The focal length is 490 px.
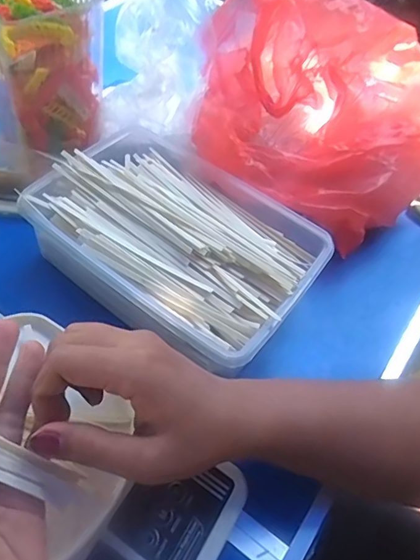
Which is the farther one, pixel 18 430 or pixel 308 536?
pixel 308 536

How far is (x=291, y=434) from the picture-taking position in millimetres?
307

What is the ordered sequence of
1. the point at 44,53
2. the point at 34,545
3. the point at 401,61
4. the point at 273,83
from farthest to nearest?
the point at 401,61 → the point at 273,83 → the point at 44,53 → the point at 34,545

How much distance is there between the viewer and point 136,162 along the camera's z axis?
17.55 inches

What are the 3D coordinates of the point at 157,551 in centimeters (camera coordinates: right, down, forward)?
(-3.2, 16.5, 30.6)

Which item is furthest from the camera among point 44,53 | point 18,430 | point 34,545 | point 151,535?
point 44,53

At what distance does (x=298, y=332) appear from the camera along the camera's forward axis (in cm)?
44.1

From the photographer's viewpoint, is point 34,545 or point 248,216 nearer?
point 34,545

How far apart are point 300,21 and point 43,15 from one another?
244 millimetres

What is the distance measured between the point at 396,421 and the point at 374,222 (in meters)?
0.204

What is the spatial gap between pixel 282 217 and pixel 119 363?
23.3cm

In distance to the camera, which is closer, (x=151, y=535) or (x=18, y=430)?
(x=18, y=430)

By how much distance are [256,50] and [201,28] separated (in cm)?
6.0

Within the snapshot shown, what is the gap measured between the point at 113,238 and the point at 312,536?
0.850 ft

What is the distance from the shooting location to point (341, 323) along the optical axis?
447 millimetres

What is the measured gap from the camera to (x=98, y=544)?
0.300 metres

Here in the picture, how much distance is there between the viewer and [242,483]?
33.6 centimetres

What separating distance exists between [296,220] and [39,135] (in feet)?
0.842

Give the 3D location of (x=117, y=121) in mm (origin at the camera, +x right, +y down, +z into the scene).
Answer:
(-98, -168, 501)

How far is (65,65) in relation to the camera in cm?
42.0

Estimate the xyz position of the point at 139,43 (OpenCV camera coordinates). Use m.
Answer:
(-0.073, -0.245, 0.486)

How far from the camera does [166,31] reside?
1.545ft

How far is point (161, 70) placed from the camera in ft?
1.579
